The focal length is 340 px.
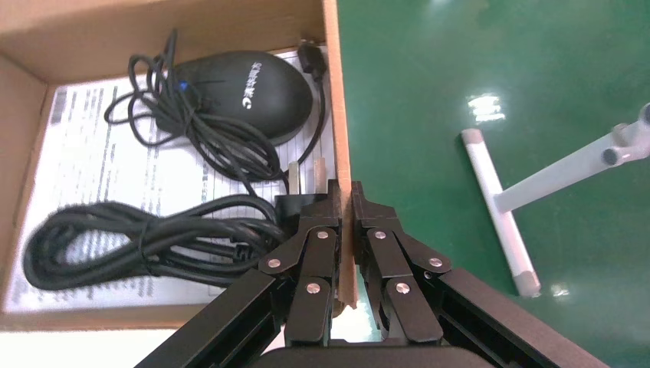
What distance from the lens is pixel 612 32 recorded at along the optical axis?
1268 mm

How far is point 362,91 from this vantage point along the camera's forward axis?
1.086 metres

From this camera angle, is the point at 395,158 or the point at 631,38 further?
the point at 631,38

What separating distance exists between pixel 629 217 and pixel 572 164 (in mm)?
561

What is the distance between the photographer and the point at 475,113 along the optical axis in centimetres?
110.1

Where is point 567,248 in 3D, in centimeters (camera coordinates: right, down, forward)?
(69.5, 17.7, 95.8)

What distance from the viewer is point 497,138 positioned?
1.083 meters

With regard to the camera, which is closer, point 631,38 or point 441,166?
point 441,166

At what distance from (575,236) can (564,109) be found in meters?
0.459

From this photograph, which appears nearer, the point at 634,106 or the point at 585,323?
the point at 585,323

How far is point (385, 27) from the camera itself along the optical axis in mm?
1171

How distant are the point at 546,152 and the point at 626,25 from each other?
2.304 ft

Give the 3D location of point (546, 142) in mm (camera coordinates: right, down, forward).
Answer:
(725, -148, 1098)

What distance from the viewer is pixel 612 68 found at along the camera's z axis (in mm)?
1218

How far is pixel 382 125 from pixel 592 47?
89.9cm

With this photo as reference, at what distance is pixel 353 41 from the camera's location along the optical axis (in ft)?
3.744

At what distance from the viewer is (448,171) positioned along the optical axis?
3.375 ft

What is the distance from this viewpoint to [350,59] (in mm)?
1121

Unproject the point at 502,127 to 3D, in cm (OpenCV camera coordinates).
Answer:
(57.8, -19.8, 109.6)

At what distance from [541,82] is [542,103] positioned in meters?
0.085

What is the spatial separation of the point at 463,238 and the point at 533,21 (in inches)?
35.57
